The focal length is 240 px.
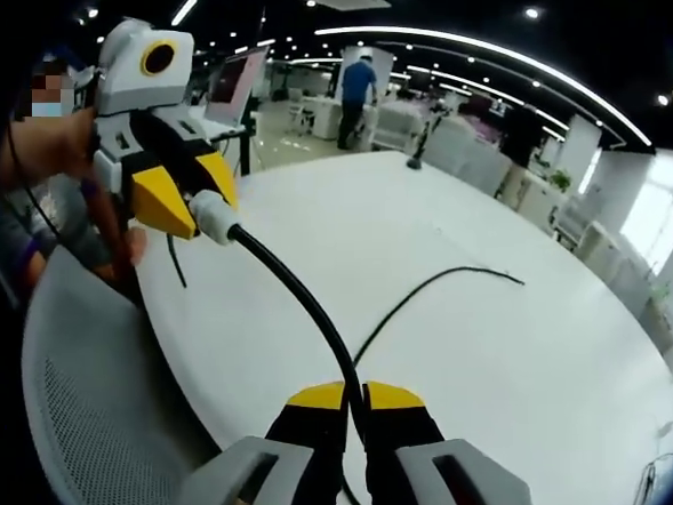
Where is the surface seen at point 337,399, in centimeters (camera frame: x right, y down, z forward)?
(0.0, 5.9, 8.4)

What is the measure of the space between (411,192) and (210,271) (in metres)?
0.627

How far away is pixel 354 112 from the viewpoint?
3.198 m

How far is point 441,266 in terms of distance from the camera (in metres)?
0.450

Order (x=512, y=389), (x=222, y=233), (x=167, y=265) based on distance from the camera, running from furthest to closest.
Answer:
(x=167, y=265)
(x=512, y=389)
(x=222, y=233)

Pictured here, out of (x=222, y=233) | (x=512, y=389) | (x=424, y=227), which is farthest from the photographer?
(x=424, y=227)

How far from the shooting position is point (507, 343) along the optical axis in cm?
31.4

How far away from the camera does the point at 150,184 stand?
0.093 meters

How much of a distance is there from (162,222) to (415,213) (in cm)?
60.3

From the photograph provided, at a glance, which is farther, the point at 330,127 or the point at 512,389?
the point at 330,127

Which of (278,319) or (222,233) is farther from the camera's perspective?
(278,319)

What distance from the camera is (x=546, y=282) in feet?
1.561

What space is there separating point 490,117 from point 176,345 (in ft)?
11.935

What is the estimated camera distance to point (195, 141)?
0.136 m

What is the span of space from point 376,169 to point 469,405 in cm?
80.4

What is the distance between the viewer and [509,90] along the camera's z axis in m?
3.432

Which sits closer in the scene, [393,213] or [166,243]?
[166,243]

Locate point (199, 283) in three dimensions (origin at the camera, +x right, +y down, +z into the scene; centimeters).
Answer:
(-21.2, 4.6, 32.8)

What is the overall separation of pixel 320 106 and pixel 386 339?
169.43 inches

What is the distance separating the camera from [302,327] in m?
0.303

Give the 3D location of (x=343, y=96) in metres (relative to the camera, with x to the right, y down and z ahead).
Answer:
(0.078, -2.352, 3.087)

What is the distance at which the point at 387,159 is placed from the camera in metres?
1.016

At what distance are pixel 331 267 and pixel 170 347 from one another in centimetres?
27.9
